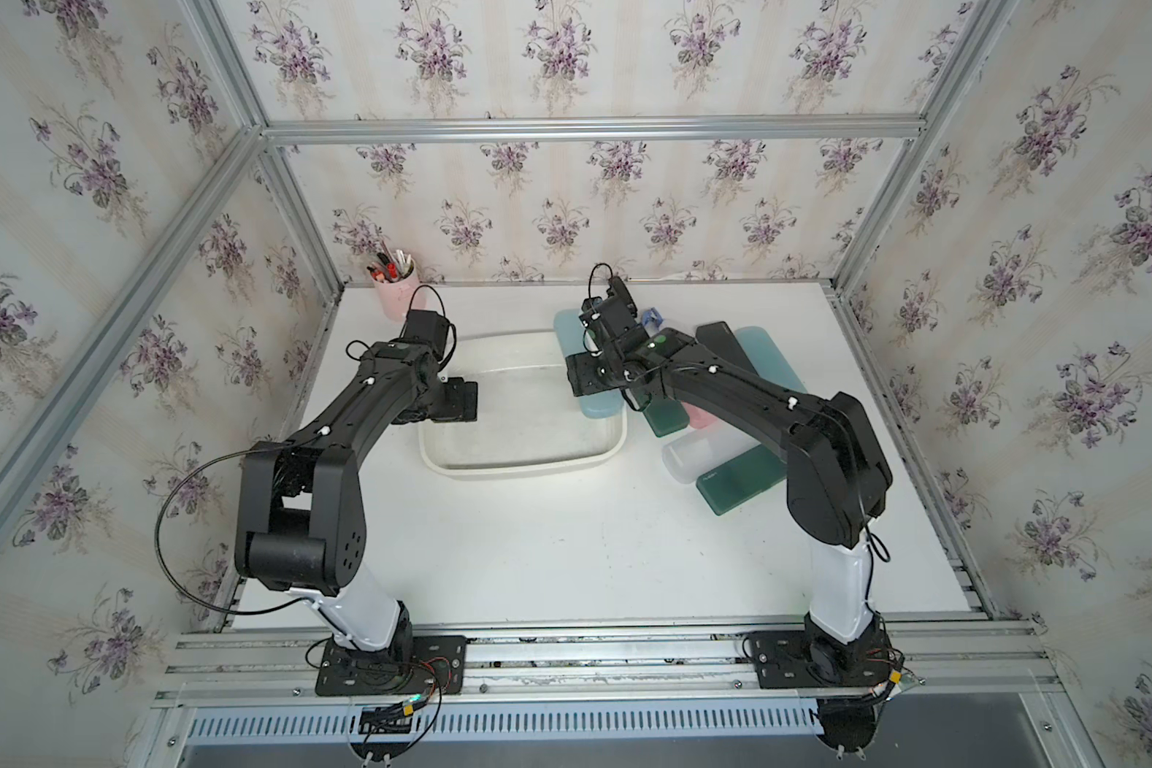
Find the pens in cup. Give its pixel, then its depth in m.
(384, 269), 1.096 m
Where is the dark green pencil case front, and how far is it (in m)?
(726, 487), 0.909 m
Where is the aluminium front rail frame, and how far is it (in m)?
(679, 681), 0.739 m
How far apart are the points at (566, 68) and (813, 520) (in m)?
0.792
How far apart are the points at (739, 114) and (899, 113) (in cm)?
29.6
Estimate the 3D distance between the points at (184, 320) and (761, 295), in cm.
110.4
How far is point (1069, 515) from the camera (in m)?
0.734
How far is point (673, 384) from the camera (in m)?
0.635
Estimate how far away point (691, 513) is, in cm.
89.2
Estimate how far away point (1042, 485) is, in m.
0.775
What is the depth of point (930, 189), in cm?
99.3
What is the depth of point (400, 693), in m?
0.719
